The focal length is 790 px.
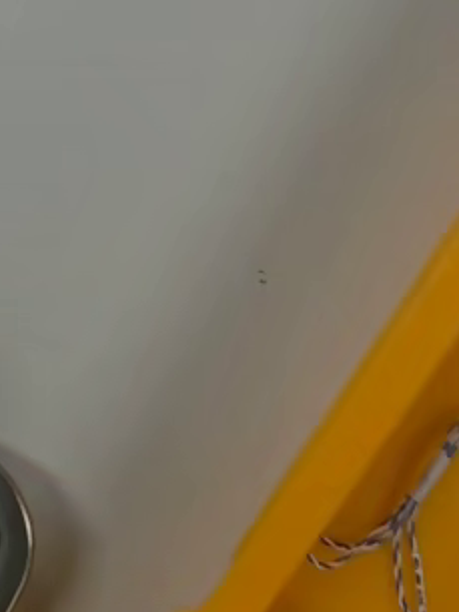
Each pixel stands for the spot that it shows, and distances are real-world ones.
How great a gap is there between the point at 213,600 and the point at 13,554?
0.085 m

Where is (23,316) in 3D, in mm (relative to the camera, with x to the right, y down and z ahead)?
(-76, 4, 289)

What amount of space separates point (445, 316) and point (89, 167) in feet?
0.446

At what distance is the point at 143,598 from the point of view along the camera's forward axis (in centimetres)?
29.5

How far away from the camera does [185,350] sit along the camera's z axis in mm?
291

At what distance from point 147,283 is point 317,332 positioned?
0.064 meters

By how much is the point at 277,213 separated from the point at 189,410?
0.252ft

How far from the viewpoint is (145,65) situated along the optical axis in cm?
28.5

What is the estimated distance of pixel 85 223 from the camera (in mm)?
288

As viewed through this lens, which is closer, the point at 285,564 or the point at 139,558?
the point at 285,564

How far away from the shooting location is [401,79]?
0.941ft

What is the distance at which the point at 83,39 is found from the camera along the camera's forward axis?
28.4 centimetres

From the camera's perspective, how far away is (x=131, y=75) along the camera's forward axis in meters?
0.285

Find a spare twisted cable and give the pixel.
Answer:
[435, 472]

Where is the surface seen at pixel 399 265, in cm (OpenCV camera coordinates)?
(5.9, -1.3, 29.0)

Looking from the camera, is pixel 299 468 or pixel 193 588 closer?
pixel 299 468

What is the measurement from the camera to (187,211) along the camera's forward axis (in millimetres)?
288

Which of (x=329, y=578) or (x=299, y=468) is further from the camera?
(x=329, y=578)
